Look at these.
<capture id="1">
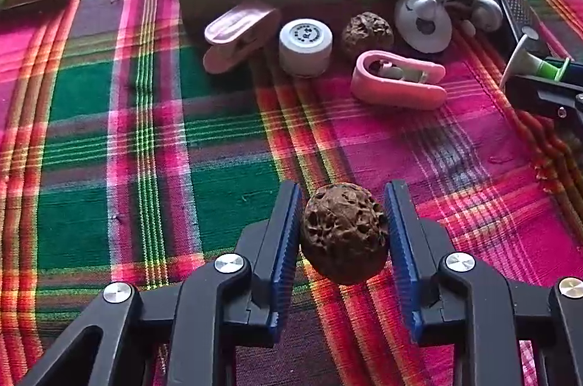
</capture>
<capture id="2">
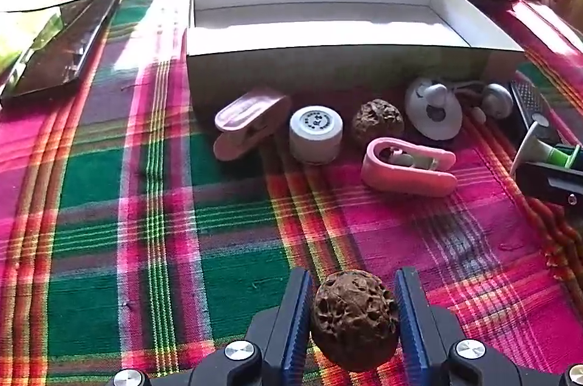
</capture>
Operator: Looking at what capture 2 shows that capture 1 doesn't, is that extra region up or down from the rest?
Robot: Up.
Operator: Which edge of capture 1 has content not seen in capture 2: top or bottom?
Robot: Bottom.
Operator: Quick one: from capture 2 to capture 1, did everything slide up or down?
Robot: Up.
